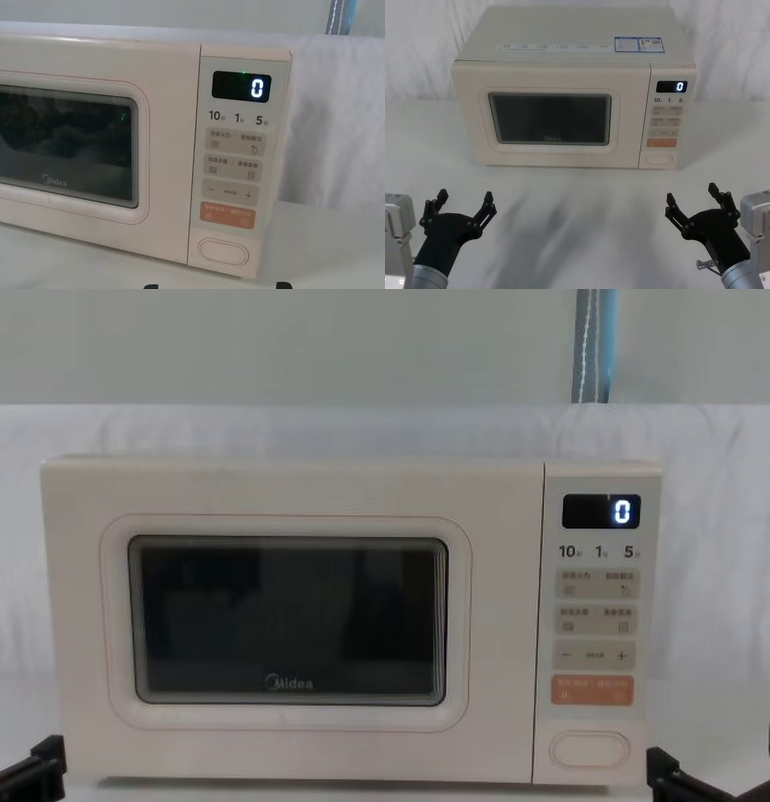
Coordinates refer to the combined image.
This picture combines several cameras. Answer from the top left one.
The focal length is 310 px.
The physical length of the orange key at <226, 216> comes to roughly 0.058 metres.
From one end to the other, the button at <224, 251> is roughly 0.058 metres.
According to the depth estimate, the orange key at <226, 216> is 0.327 metres from the camera.
